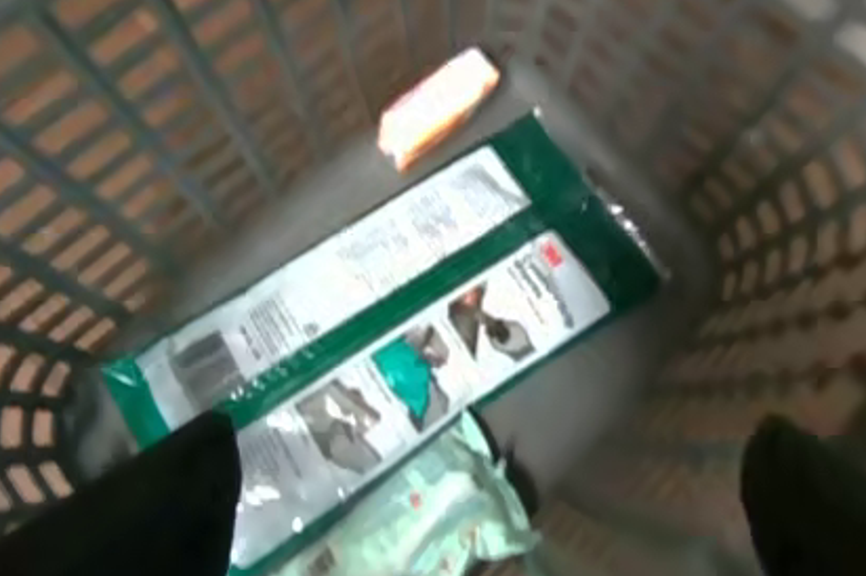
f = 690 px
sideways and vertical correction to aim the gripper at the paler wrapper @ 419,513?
3.4 cm to the left, 22.2 cm down
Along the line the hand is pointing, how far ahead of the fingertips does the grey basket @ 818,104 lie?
22.0 cm
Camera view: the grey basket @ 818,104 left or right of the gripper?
Right
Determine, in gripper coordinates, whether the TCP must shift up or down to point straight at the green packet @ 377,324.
Down
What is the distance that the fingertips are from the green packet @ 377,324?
30.1 cm
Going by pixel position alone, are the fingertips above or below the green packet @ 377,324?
Below
